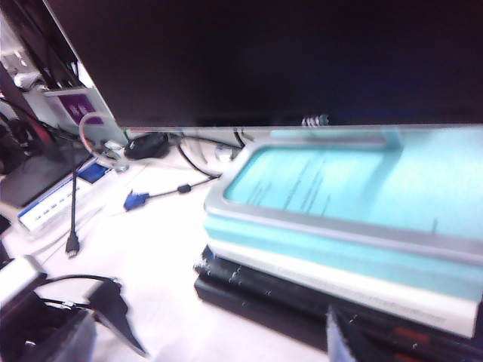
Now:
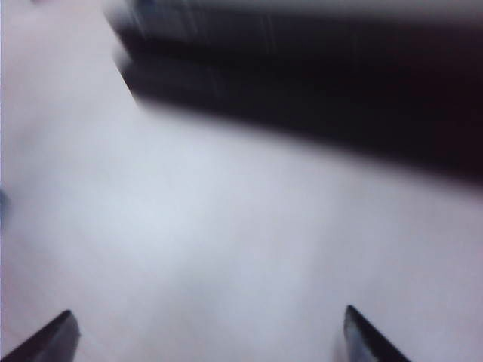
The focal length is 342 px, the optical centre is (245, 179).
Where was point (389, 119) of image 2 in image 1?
[320, 333]
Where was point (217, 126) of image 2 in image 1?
[244, 320]
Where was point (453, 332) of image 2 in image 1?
out of view
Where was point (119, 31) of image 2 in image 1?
[197, 269]
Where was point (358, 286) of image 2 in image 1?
out of view
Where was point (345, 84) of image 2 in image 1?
[301, 316]
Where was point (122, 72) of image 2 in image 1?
[195, 287]
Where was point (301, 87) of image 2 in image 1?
[283, 313]
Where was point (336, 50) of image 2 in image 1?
[295, 302]
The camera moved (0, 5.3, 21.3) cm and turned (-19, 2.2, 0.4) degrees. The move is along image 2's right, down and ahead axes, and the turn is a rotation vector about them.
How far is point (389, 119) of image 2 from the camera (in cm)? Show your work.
Match in image 1: (320, 333)
Lens distortion: small
Corrected for the turn = (320, 333) rotated by (19, -2.2, -0.4) degrees = (301, 209)
Parallax in y = 209 - 119 = 90 px
Pixels from centre = 209 - 179 = 30 px
Depth = (focal length * move down - pixels from centre * move ahead) / parallax = (342 * 5.3 - 30 * 21.3) / 90 = (1812.6 - 639) / 90 = 1173.6 / 90 = 13.0 cm
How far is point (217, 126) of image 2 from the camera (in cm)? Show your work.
Match in image 1: (244, 320)
Lens distortion: small
Corrected for the turn = (244, 320) rotated by (19, -2.2, -0.4) degrees = (232, 199)
Parallax in y = 199 - 126 = 73 px
Pixels from centre = 199 - 179 = 20 px
Depth = (focal length * move down - pixels from centre * move ahead) / parallax = (342 * 5.3 - 20 * 21.3) / 73 = (1812.6 - 426) / 73 = 1386.6 / 73 = 19.0 cm
